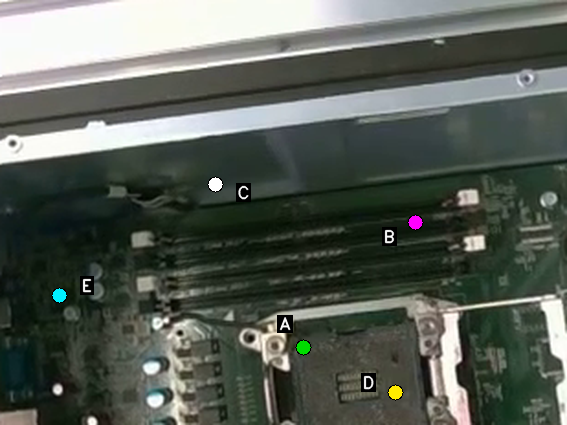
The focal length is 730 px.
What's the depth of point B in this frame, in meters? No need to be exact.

0.33 m

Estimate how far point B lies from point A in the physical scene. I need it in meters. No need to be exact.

0.08 m

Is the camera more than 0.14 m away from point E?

yep

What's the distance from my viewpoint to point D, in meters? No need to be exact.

0.32 m

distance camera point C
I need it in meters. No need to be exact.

0.33 m

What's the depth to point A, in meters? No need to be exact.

0.33 m

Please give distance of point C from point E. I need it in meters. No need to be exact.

0.09 m

